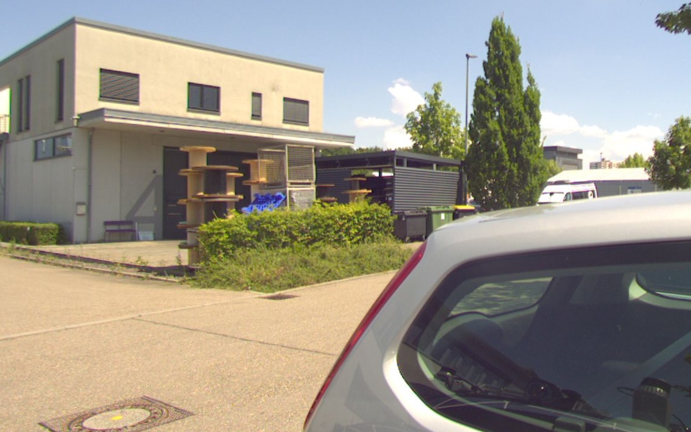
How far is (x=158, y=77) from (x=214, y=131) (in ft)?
13.4

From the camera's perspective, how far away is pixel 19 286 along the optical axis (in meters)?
14.3

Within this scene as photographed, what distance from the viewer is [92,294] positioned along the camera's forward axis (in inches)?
482

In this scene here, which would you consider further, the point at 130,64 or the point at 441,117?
the point at 441,117

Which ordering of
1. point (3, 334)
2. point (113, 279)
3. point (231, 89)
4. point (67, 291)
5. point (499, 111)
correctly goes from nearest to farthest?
point (3, 334) < point (67, 291) < point (113, 279) < point (499, 111) < point (231, 89)

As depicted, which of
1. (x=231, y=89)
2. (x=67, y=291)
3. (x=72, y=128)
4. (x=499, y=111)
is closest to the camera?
(x=67, y=291)

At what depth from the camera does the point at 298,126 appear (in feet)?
113

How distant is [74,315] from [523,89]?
21.9 m

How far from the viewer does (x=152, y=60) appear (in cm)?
2957

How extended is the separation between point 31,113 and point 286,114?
39.0ft

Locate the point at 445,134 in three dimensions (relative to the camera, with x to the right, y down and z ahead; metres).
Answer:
(5.47, -4.30, 33.72)

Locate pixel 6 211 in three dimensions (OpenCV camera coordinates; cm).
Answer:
(-1752, -29, 3600)

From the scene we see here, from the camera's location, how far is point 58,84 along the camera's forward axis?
29705mm

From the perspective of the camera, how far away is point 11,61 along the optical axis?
3537cm

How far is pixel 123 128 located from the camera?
1068 inches

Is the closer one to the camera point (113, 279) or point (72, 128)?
point (113, 279)

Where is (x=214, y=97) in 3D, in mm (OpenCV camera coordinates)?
(-6234, -5669, 31849)

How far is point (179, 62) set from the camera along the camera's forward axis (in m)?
30.3

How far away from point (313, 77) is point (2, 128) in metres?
19.1

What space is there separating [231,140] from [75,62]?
6.95 m

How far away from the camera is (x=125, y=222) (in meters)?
29.1

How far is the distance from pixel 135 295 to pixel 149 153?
18.8m

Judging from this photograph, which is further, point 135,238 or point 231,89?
point 231,89
